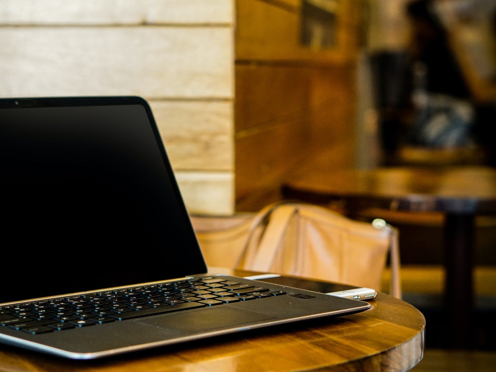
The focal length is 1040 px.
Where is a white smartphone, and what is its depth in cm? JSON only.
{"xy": [319, 286], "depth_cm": 90.7}
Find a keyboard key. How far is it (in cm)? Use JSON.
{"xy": [38, 330], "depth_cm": 75.4}
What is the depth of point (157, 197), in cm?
95.9
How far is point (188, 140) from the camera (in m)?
1.264
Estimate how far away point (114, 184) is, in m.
0.939
